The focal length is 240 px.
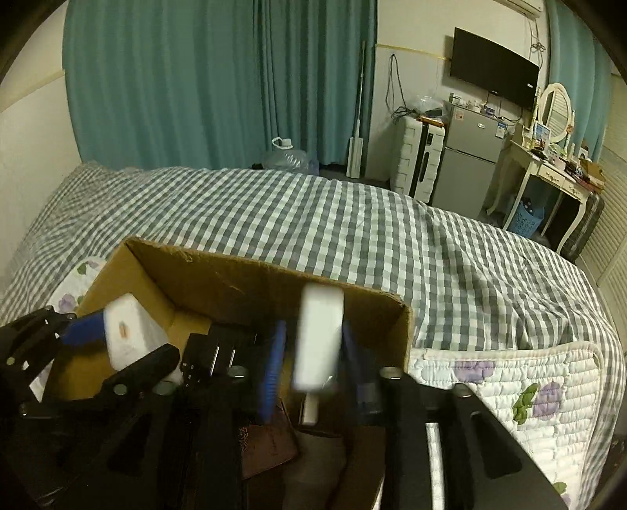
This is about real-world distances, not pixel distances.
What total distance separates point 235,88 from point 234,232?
165.3 cm

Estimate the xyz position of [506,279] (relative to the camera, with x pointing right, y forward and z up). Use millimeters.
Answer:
(263, 250, -21)

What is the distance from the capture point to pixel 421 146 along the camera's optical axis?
125.8 cm

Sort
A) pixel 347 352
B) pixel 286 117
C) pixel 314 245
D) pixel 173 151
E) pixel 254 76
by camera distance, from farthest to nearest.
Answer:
pixel 286 117 > pixel 254 76 > pixel 173 151 > pixel 314 245 > pixel 347 352

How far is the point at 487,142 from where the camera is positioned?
3.625 feet

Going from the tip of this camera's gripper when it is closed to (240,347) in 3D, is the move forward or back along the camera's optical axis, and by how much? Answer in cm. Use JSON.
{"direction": "forward", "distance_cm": 2.2}

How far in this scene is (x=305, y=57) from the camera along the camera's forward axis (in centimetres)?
139.0

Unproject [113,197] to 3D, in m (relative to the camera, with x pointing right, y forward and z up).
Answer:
(-0.441, 0.383, 0.145)

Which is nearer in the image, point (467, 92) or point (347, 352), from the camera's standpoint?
point (347, 352)

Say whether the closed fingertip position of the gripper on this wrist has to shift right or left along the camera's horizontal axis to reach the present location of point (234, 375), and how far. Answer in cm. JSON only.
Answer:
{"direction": "left", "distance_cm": 2.9}

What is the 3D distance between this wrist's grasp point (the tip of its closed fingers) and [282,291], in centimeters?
3.2

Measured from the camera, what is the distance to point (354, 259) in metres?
0.262

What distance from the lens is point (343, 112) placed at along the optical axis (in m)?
1.669

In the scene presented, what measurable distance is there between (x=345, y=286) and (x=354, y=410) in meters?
0.069

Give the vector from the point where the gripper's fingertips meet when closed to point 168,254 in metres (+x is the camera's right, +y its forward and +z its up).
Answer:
(-0.103, 0.021, 0.043)

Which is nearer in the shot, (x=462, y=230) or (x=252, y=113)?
(x=462, y=230)

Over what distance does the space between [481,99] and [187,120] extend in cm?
197.5

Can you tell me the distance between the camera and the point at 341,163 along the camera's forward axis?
198.6 centimetres

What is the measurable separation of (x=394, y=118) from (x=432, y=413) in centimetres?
196.1

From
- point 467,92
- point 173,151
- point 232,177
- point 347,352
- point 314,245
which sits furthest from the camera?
point 467,92

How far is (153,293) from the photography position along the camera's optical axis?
0.194 m

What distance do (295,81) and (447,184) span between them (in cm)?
142.8

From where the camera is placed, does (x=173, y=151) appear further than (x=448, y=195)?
No

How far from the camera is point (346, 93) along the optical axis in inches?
61.13

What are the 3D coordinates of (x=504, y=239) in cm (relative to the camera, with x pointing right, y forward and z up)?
(31.8, 30.6, 3.9)

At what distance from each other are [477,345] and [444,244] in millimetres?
134

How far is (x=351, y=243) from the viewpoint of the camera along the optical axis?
0.904 ft
